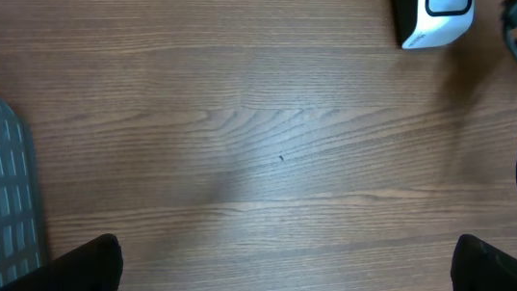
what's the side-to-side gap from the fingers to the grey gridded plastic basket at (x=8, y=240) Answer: 249 mm to the left.
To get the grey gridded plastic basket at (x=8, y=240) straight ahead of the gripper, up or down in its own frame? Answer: Down.
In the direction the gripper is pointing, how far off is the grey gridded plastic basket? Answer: 142 mm.
